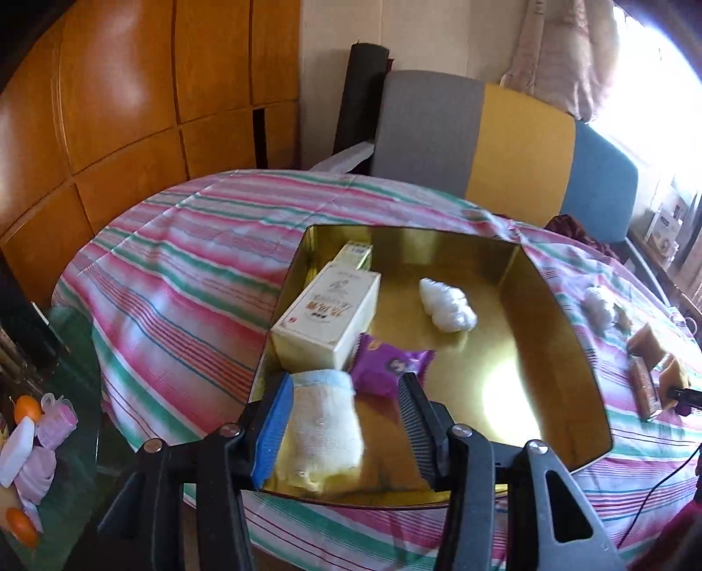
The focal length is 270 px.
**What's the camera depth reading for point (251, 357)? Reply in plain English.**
Its depth is about 23.5 centimeters.

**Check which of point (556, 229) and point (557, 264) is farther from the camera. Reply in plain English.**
It would be point (556, 229).

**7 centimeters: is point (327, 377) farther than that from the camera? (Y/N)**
Y

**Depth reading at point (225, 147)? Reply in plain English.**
The depth is 81.8 centimeters.

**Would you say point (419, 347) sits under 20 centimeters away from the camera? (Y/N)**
N

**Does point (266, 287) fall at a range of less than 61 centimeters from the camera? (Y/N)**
Y

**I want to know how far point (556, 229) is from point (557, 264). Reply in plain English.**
That's roughly 32.2 centimeters.

